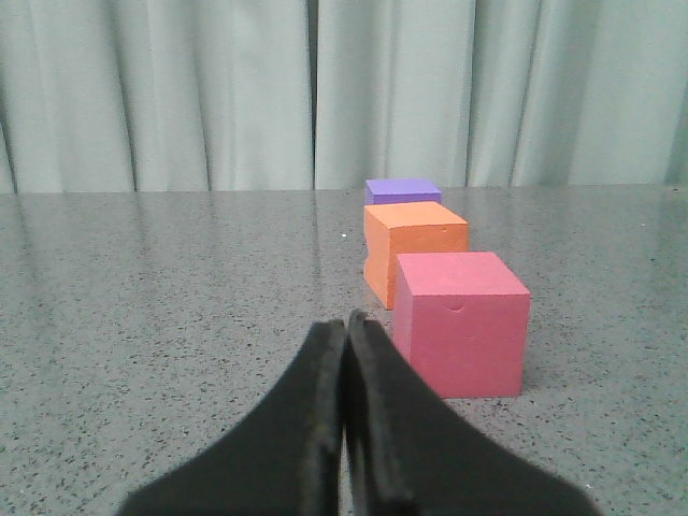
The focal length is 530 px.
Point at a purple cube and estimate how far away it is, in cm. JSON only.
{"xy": [381, 190], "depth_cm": 47.0}
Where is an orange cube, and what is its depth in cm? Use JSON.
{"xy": [410, 226], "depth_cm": 36.1}
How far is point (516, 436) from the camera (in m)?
0.249
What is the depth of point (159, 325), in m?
0.356
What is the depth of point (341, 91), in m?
0.684
